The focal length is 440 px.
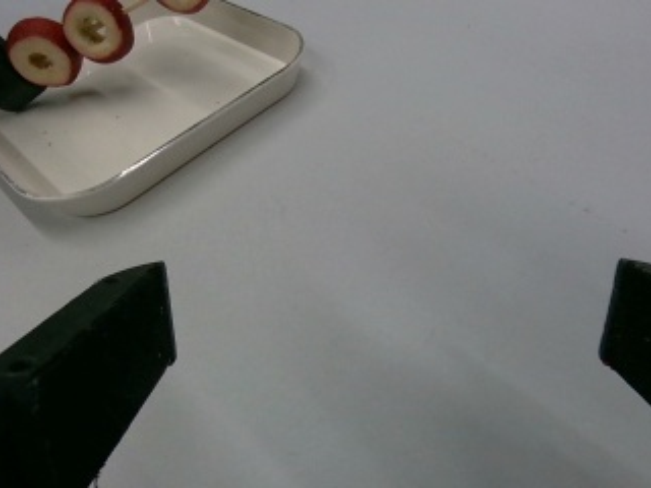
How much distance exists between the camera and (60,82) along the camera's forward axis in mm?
222

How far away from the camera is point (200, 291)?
0.16 metres

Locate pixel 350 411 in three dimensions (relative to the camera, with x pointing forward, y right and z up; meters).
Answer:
(0.128, 0.008, -0.049)

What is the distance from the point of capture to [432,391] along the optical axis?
5.08 inches

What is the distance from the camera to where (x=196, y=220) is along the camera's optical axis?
18.2 centimetres

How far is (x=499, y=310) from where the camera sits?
0.14m

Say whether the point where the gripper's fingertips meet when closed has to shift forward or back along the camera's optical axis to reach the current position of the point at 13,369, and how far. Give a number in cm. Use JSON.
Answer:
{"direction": "back", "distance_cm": 5.4}

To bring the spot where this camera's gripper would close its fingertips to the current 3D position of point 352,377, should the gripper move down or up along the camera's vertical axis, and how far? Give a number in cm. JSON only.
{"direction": "down", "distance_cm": 3.4}

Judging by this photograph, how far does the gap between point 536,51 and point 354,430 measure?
21.4 centimetres

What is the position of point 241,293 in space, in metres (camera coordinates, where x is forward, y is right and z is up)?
(0.158, -0.030, -0.018)

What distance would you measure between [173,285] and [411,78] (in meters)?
0.15

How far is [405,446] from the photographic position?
0.396ft

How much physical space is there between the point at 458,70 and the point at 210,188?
0.459 feet

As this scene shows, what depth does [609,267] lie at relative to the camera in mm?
147

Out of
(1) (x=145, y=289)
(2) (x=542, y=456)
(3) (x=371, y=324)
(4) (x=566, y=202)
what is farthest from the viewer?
(4) (x=566, y=202)

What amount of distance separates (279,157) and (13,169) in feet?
0.41

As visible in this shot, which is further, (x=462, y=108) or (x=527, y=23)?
(x=527, y=23)

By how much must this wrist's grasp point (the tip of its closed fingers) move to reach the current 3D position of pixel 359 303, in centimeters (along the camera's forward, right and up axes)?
(3.8, -0.2, -1.4)

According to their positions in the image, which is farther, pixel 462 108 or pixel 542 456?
pixel 462 108

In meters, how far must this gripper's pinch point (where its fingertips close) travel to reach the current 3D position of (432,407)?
0.05

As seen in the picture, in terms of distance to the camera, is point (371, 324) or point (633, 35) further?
point (633, 35)

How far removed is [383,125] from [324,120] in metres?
0.03

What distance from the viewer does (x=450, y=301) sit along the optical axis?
0.480ft

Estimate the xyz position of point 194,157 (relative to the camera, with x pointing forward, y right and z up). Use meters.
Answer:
(0.203, -0.059, 0.039)

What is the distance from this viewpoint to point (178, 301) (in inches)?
6.24

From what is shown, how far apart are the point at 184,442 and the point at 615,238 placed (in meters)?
0.16

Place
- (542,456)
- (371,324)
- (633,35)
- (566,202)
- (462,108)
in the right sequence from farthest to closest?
(633,35)
(462,108)
(566,202)
(371,324)
(542,456)
